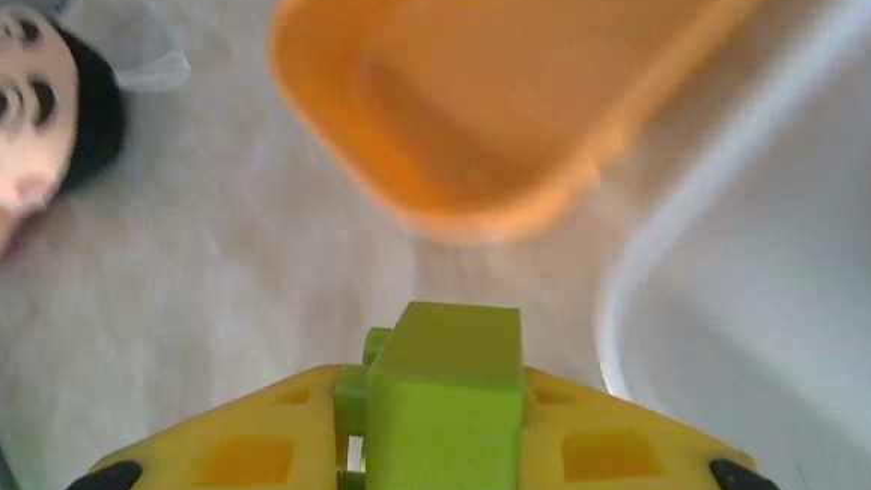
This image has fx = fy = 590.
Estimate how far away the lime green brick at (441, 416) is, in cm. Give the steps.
True size ≈ 1.6 cm
Edge pixels: (369, 416), (522, 416)
Size in pixels = 522 - 369 = 153 px
Depth = focal length * true size / size in pixels = 590 * 1.6 / 153 = 6.2 cm
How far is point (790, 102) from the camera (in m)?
0.232
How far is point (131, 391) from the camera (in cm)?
32.3
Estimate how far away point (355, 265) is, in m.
0.292
